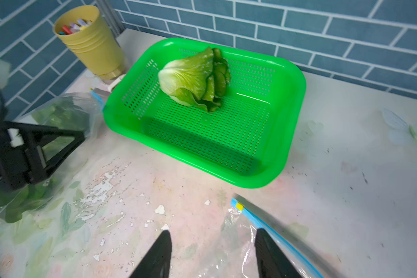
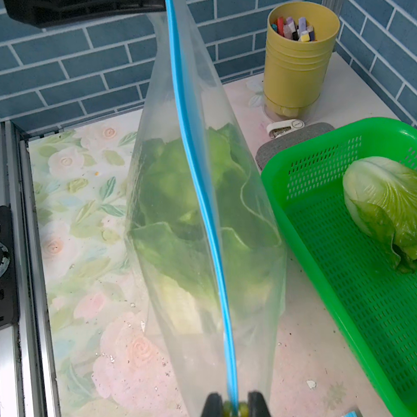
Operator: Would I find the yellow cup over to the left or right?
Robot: right
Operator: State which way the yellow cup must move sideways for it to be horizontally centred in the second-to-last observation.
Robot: right
